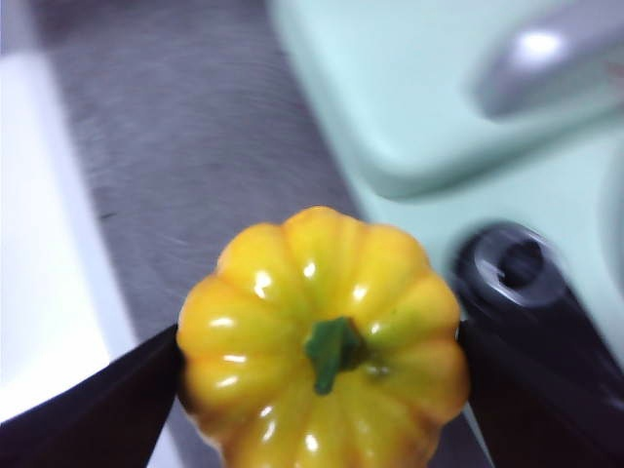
Question: Could you figure out which of point (508, 117) and point (285, 63) is farther away?
1: point (508, 117) 2: point (285, 63)
Answer: 2

Question: Point (510, 191) to point (508, 117), how far?
1: 7.5 centimeters 2: 2.4 centimeters 3: 4.2 centimeters
Answer: 3

Question: Tell me the distance from the viewpoint to point (305, 325).
1: 4.5 centimeters 2: 10.4 centimeters 3: 6.8 centimeters
Answer: 2

Question: Looking at this photo, what's the depth of point (190, 315)?
1: 23.1 centimeters 2: 10.9 centimeters 3: 5.2 centimeters 4: 2.5 centimeters
Answer: 2

Question: Depth ordering question: point (363, 264) in front of point (510, 191) relative to the camera?
1: Yes 2: No
Answer: 1

Question: Say the depth of point (384, 27).
1: 20.0 centimeters 2: 14.2 centimeters
Answer: 1

Question: how far is it point (363, 264) to point (384, 27)
1: 7.4 centimeters 2: 13.7 centimeters
Answer: 2

